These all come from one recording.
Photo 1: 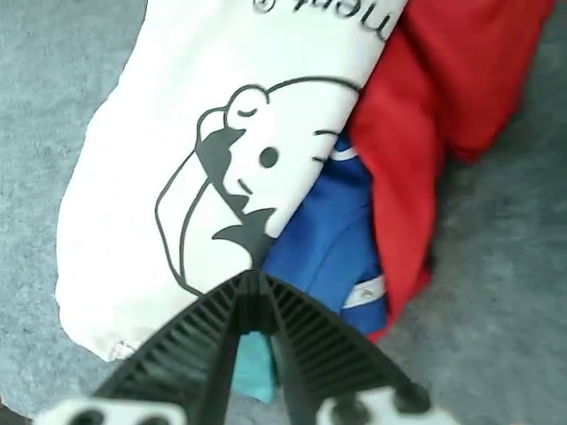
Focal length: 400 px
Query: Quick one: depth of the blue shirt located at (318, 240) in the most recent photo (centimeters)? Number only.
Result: 19.5
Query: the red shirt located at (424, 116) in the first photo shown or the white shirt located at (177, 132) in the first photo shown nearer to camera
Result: red shirt
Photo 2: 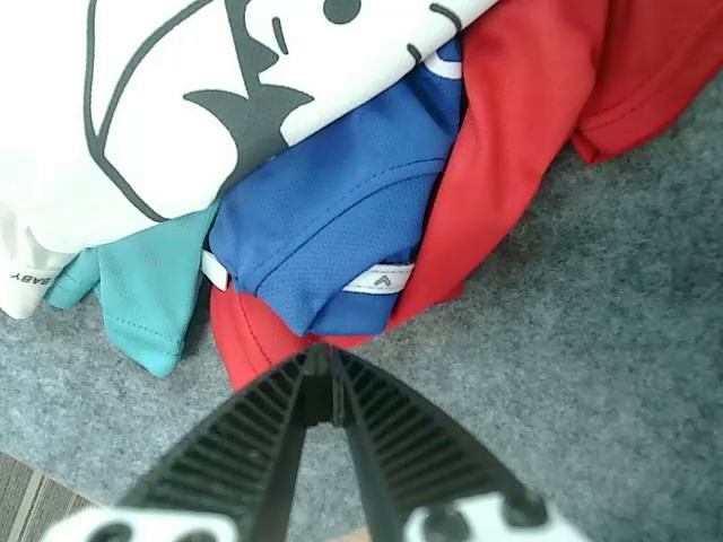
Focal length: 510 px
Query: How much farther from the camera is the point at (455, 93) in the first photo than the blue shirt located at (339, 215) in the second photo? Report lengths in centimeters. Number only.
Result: 3.5
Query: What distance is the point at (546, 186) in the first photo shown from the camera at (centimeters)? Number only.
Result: 18.9
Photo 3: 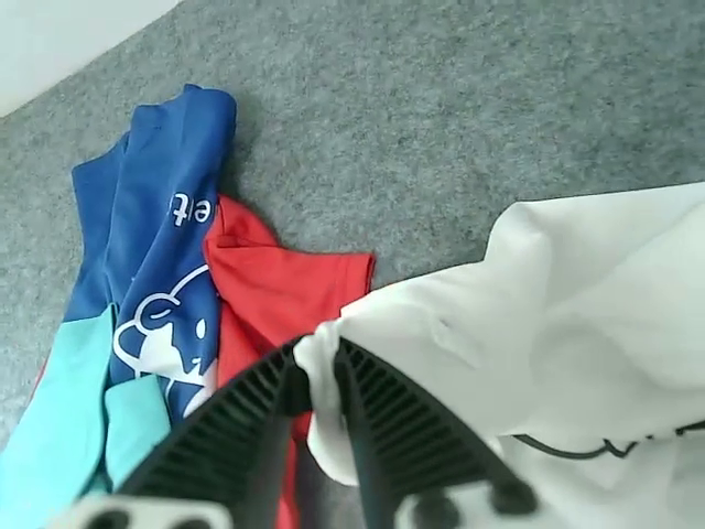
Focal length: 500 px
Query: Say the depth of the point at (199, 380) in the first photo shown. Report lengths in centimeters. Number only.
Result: 8.4
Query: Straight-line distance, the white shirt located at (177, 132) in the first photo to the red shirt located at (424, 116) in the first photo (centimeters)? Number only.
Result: 12.5
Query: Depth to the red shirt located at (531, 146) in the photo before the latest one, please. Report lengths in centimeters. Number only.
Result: 15.3
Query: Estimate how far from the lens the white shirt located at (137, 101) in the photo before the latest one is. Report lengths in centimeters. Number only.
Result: 14.0
